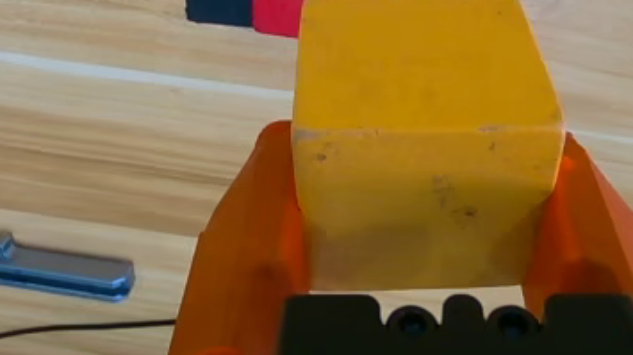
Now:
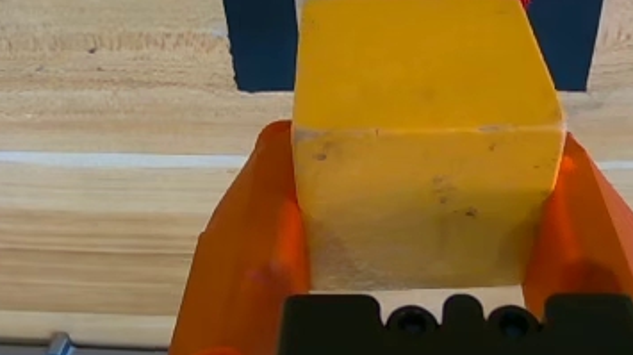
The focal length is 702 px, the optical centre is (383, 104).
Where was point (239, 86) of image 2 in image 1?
[189, 16]
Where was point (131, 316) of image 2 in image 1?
[69, 219]
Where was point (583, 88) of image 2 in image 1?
hidden
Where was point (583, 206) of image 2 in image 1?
on the gripper
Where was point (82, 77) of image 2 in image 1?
out of view
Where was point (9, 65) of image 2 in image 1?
out of view
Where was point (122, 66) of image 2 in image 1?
out of view
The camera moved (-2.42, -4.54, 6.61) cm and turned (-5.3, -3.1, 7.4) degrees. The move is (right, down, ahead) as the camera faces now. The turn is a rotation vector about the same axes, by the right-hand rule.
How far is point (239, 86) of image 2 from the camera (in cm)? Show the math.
Match in image 1: (189, 16)
Lens distortion: small
With the camera's turn undone = (189, 16) rotated by (5.3, 3.1, -7.4) degrees = (213, -26)
Shift in y = -26 - 86 = -112 px
Pixels from centre = -26 - 104 = -130 px
Depth = (focal length · move down - pixels from centre · move ahead) / shift = (702 · (-4.54) - (-130) · 6.61) / (-112) = (-3187.08 - (-859.3)) / (-112) = -2327.78 / (-112) = 20.8 cm
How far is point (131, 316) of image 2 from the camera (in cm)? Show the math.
Match in image 1: (69, 219)
Lens distortion: small
With the camera's turn undone = (69, 219) rotated by (5.3, 3.1, -7.4) degrees = (130, 187)
Shift in y = 187 - 316 = -129 px
Pixels from centre = 187 - 104 = 83 px
Depth = (focal length · move down - pixels from centre · move ahead) / shift = (702 · (-4.54) - 83 · 6.61) / (-129) = (-3187.08 - 548.63) / (-129) = -3735.71 / (-129) = 29.0 cm
